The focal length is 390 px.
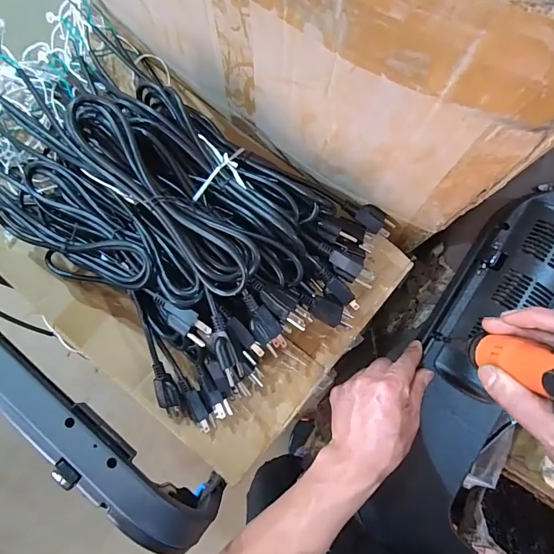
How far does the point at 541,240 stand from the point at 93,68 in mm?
576

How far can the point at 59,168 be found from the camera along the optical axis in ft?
1.33

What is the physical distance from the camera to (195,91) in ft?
1.66

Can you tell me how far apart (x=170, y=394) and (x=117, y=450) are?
107mm

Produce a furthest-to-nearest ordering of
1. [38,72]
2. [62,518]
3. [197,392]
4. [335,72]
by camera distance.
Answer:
[62,518] → [38,72] → [197,392] → [335,72]

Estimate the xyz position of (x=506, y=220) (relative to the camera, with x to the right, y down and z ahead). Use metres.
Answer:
(0.282, -0.068, 0.502)

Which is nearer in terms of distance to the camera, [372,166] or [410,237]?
[372,166]

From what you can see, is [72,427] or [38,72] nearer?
[72,427]

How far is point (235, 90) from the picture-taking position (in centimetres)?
43.6

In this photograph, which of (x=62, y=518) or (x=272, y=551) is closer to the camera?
(x=272, y=551)

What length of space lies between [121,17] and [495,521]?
0.92 metres

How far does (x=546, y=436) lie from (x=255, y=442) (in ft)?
0.91

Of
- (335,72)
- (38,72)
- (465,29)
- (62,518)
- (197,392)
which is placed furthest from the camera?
(62,518)

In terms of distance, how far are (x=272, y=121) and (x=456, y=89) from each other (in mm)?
216

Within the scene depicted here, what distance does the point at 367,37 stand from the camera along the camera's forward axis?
264 millimetres

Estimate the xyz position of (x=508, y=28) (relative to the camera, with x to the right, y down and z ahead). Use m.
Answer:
(0.124, -0.134, 0.222)

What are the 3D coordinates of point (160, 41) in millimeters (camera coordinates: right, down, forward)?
(-139, -278, 457)

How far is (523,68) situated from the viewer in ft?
0.79

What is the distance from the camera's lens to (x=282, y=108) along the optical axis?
15.83 inches

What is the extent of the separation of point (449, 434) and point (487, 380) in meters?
0.16

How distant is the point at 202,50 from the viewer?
41.6 cm

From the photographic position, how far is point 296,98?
1.227ft

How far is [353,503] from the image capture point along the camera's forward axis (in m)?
0.38
